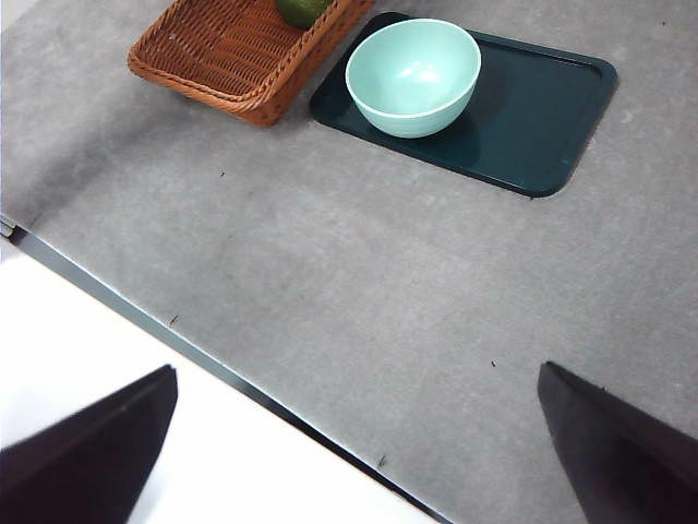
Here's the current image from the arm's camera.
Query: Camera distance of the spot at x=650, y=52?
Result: 0.468 metres
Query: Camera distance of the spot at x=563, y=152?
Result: 0.432 metres
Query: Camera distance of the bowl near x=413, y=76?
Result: 0.493 metres
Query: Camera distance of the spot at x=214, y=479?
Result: 0.371 metres
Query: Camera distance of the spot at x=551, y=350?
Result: 0.363 metres
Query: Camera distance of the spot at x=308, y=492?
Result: 0.354 metres
